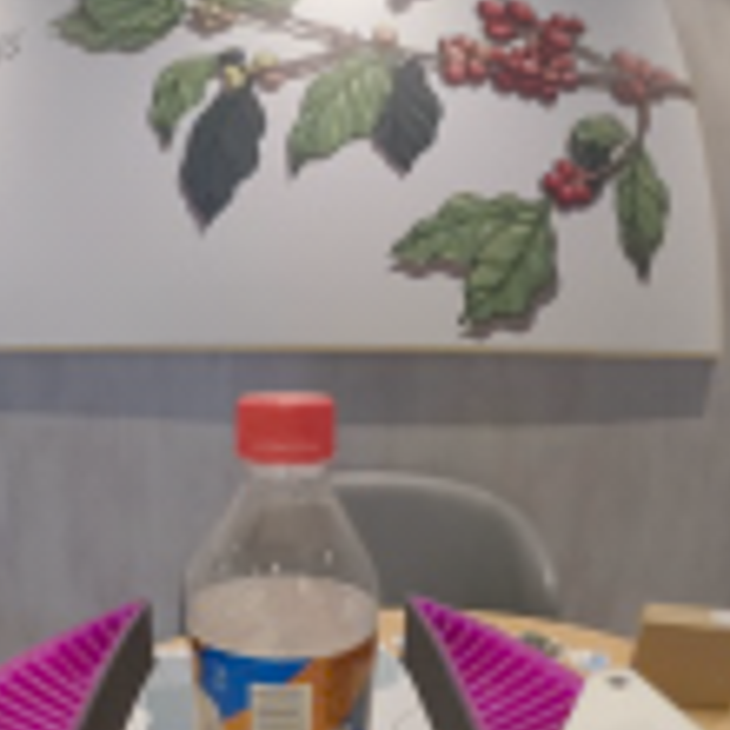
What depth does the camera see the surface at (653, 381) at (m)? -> 1.33 meters.
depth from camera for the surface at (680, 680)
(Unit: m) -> 0.34 meters.
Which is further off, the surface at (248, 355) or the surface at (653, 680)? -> The surface at (248, 355).
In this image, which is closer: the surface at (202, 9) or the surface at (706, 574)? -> The surface at (202, 9).
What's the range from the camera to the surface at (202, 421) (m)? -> 1.29 meters.
